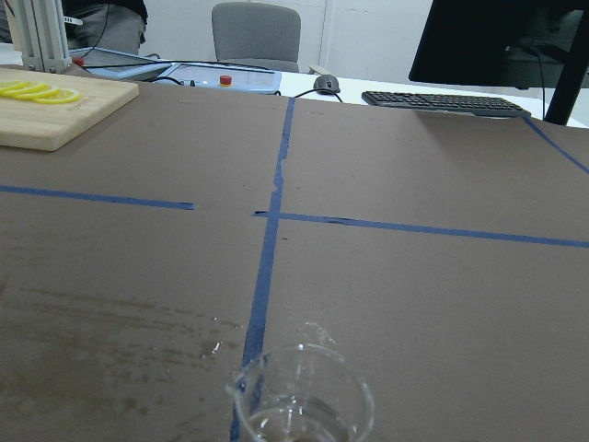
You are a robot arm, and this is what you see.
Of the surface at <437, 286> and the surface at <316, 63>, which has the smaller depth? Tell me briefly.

The surface at <437, 286>.

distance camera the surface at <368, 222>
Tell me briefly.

Looks like 39.0cm.

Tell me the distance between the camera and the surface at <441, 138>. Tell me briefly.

Roughly 62.0cm.

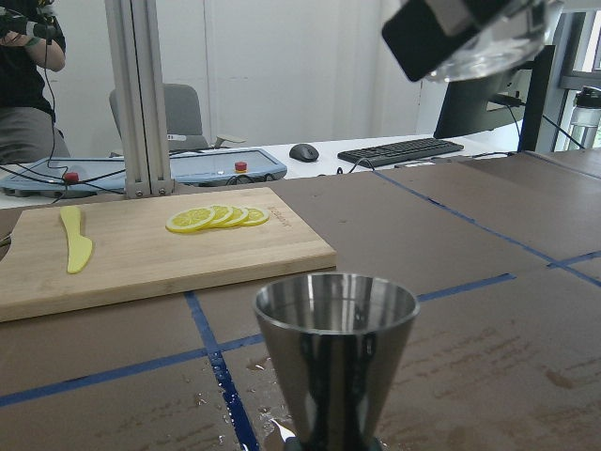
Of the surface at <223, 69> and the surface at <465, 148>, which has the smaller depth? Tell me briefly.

The surface at <465, 148>.

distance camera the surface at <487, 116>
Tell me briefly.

Looks like 104.5cm.

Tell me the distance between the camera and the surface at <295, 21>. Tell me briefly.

Roughly 256.1cm.

